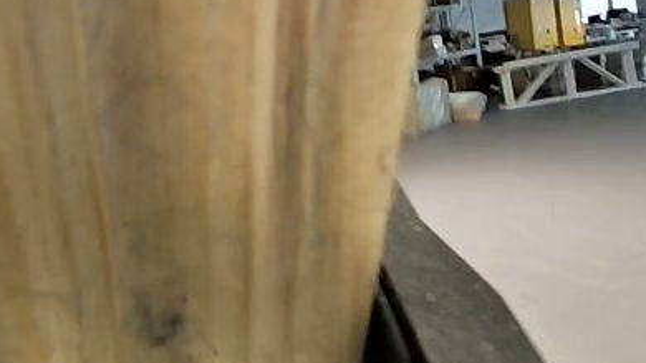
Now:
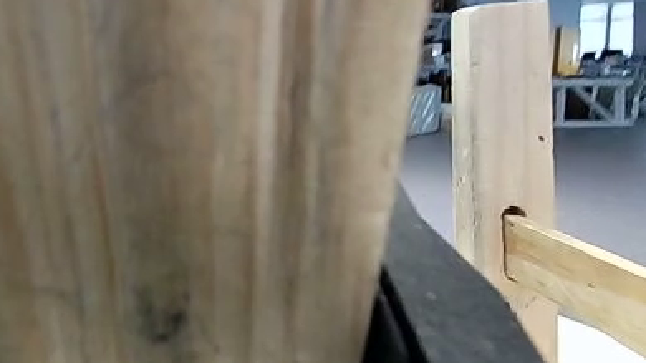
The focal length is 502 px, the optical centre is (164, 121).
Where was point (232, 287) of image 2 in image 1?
moved
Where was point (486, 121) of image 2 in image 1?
hidden
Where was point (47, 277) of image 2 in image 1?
moved
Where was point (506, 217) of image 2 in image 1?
hidden
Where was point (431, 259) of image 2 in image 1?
on the gripper
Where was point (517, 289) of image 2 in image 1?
out of view
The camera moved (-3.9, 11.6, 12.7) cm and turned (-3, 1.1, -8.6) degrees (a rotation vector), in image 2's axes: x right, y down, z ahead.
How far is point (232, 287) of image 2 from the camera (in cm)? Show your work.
Same point in image 1: it moved, so can't triangulate
Depth ≈ 5.6 cm
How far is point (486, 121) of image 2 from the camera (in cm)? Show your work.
Same point in image 1: hidden, so can't triangulate
Depth ≈ 26.0 cm
